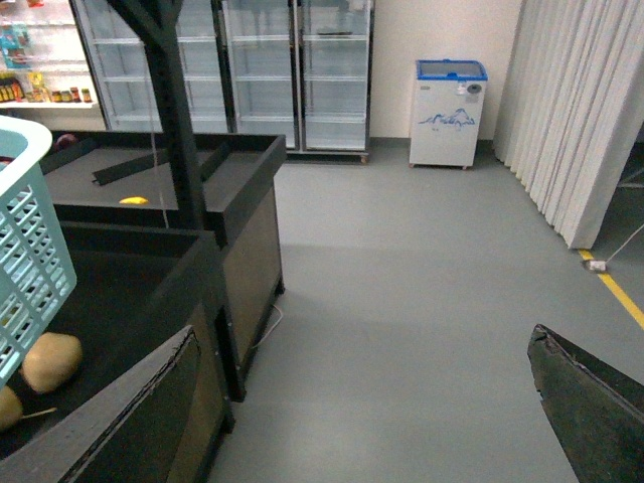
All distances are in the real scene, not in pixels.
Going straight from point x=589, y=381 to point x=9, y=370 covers 42.6 cm.
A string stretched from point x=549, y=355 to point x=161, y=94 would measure 82.7 cm.
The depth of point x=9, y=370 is 34.3 cm.
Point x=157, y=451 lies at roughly 8.1 cm from the camera.
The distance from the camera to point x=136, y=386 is 7.6 cm.
